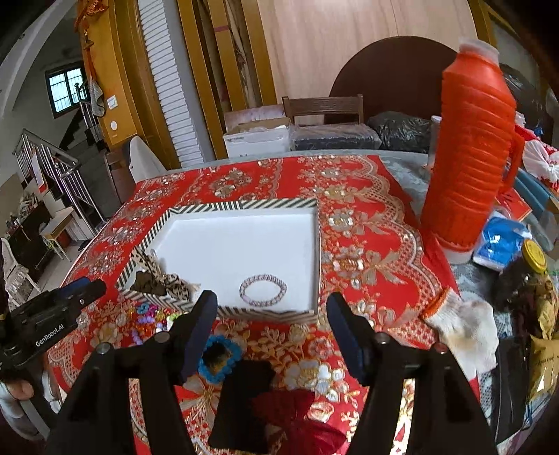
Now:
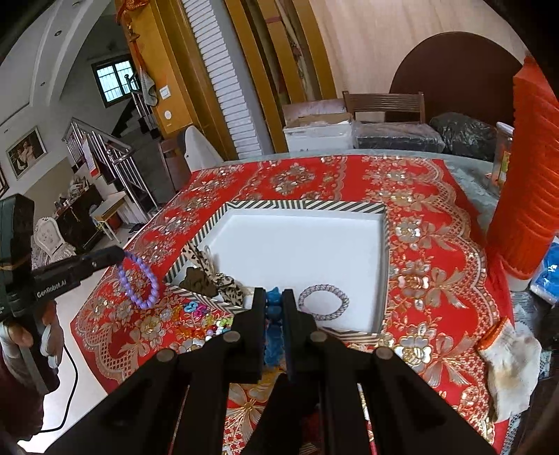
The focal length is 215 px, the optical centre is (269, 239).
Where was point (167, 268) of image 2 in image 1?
[118, 276]
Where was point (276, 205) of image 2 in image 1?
[215, 208]
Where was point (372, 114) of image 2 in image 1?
[311, 118]
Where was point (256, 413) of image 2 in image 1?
[216, 400]
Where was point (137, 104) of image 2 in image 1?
[84, 114]
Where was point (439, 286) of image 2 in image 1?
[375, 266]
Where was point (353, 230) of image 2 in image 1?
[288, 224]
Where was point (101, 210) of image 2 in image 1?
[50, 228]
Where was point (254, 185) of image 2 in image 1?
[194, 191]
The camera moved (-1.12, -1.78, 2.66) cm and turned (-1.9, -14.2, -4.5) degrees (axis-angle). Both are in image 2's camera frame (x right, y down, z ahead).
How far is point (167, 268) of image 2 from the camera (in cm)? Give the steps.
In image 1: (118, 276)
Lens distortion: too large to triangulate
Depth by eye ≈ 40.7 cm
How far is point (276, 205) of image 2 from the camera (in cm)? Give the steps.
In image 1: (215, 208)
Lens distortion: small
Without the rotation = (215, 208) rotated by (1.9, 14.2, 4.5) degrees = (272, 200)
Parallax in y = 200 − 205 = -5 px, too small to triangulate
Depth by eye ≈ 41.7 cm
